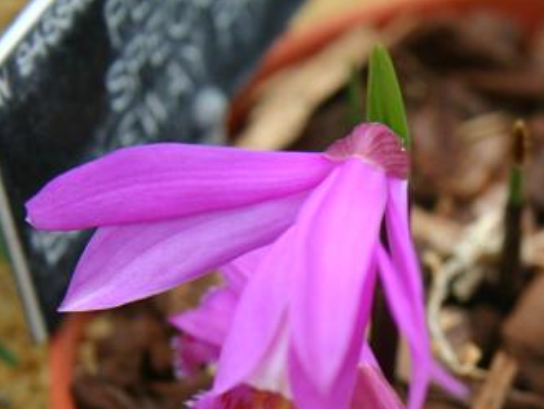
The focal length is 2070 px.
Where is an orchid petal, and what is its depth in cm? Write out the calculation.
Pixel: (169, 186)
Opposite edges: (27, 202), (334, 163)
Span in the image = √((334 - 27)² + (202 - 163)²) = 309 px
Real span ≈ 3.6 cm
Distance from the camera = focal length · real span / span in the image = 2070 · 3.6 / 309 = 24.1 cm
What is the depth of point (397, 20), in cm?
37.7
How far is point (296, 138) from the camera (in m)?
0.35
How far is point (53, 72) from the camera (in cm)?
28.5
